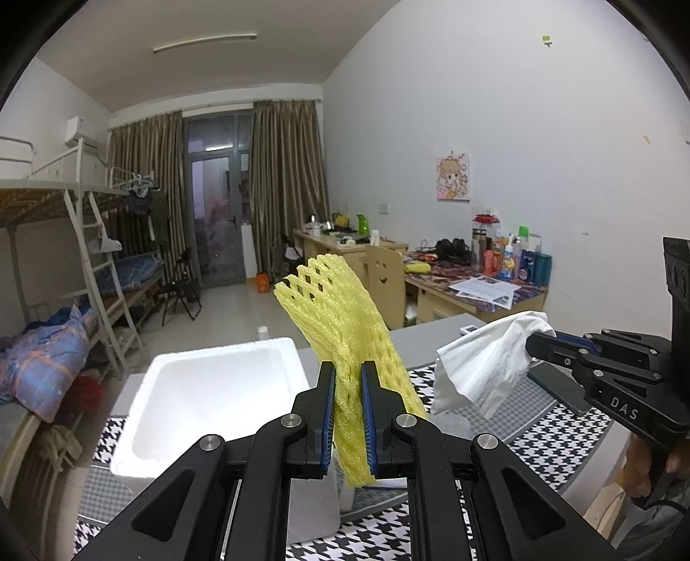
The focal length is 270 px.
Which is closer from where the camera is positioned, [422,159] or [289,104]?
[422,159]

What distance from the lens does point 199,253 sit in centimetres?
335.3

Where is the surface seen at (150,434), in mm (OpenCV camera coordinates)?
(-161, 109, 152)

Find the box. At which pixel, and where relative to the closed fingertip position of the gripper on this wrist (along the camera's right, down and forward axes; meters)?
(216,388), offset (-0.150, 0.066, 0.135)

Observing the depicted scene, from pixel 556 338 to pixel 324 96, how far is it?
425.4 cm

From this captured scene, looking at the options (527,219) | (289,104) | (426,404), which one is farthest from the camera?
(289,104)

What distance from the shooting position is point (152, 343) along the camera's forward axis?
198.6 centimetres

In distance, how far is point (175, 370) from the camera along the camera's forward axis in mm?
241

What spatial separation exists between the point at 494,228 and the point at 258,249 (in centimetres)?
309.1

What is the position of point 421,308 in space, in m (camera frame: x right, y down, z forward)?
(0.319, 0.036, 1.128)

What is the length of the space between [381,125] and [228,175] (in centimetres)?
231.4

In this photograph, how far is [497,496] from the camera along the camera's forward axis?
0.142ft

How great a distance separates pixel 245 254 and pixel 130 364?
2.32 meters

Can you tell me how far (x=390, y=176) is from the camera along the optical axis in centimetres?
208.5

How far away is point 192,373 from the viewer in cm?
25.2

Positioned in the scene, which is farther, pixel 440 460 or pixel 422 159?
pixel 422 159

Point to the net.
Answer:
(345, 345)

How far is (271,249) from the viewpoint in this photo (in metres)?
3.56

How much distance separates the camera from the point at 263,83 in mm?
2723
